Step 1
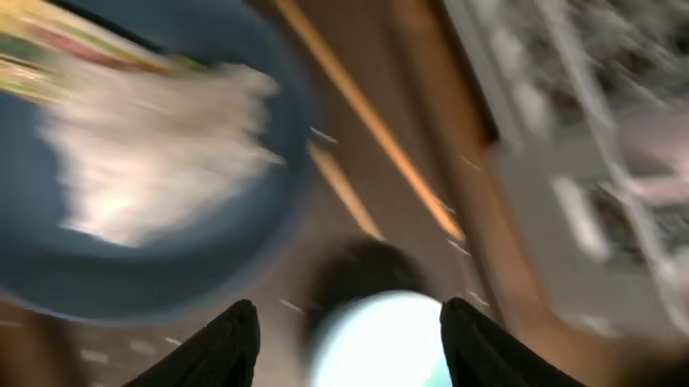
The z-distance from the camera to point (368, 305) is 0.224 metres.
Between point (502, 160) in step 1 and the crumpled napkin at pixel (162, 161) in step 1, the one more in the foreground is the crumpled napkin at pixel (162, 161) in step 1.
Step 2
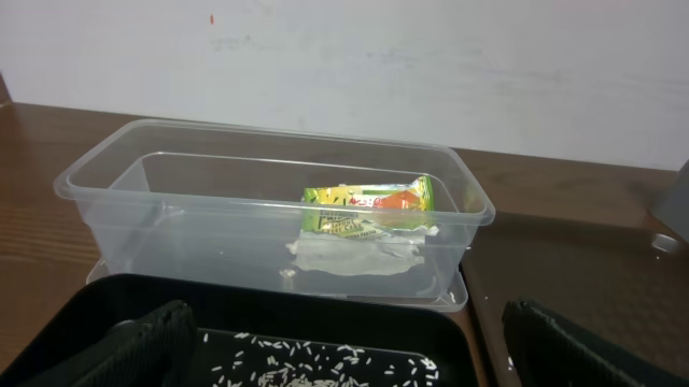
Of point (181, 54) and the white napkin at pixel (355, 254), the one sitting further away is point (181, 54).
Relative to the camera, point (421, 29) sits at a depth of 0.517 metres.
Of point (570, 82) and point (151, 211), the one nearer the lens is point (151, 211).
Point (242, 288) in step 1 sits 0.241 metres from the camera.
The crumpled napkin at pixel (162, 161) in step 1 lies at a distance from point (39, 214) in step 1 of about 0.076 metres.
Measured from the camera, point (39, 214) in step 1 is 0.205 metres away.
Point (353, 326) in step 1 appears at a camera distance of 0.227 metres.
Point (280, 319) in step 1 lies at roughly 0.245 metres from the camera.
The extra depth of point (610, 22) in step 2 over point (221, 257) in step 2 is 0.239 metres.
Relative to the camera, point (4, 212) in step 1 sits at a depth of 0.193 metres.
